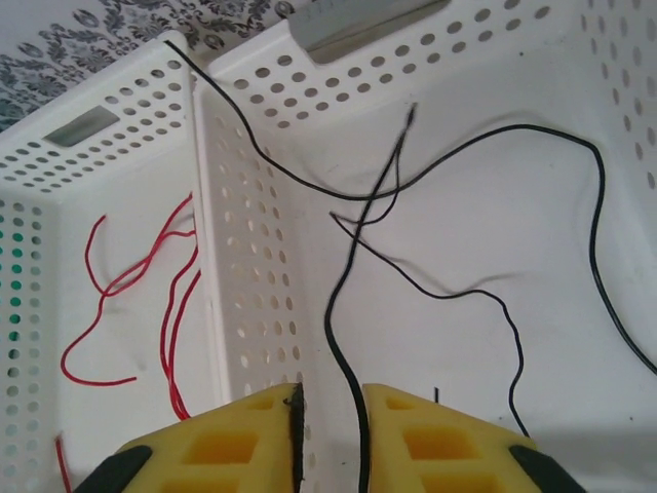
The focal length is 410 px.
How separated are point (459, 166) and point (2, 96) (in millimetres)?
372

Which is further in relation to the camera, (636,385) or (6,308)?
(6,308)

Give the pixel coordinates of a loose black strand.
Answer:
(331, 309)

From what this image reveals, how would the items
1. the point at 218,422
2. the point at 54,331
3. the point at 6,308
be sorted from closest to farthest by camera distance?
1. the point at 218,422
2. the point at 6,308
3. the point at 54,331

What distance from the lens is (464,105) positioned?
0.241m

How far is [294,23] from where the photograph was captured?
0.673 feet

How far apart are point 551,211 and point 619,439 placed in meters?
0.113

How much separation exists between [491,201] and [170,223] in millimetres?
242

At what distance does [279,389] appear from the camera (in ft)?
0.281

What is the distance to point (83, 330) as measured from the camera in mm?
351

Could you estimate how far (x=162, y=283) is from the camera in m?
0.321

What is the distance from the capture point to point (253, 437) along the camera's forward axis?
0.231 feet

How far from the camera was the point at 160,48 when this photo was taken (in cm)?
25.0

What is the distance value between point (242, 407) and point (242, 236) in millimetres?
154

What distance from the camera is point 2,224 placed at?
350mm

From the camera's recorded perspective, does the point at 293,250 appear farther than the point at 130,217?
No

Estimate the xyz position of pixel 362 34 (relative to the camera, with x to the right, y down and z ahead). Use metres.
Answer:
(0.018, -0.115, 0.213)

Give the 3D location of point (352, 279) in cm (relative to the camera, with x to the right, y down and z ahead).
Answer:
(1.5, 1.8, 25.3)
